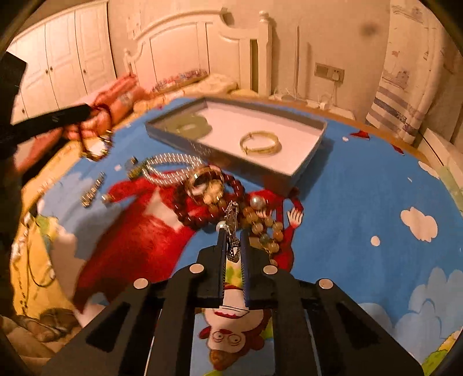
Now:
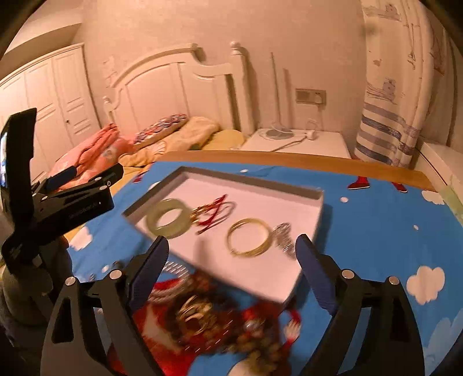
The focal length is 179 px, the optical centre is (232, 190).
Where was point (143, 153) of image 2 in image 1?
[161, 99]
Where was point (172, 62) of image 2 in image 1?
[199, 21]
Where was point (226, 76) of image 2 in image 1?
[251, 40]
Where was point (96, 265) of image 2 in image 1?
[109, 166]
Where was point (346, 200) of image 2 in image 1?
[347, 139]
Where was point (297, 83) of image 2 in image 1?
[317, 58]
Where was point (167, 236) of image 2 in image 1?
[185, 139]
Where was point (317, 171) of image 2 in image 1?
[324, 118]
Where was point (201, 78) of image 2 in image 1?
[226, 40]
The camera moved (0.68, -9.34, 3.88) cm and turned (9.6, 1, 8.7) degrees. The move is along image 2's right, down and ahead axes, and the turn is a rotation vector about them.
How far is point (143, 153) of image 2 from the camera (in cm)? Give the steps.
Same point in image 1: (161, 99)
Lens distortion: too large to triangulate
Depth by eye ~ 91.0 cm
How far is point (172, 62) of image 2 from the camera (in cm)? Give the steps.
Same point in image 1: (199, 21)
Lens distortion: too large to triangulate
Depth by eye ~ 91.9 cm
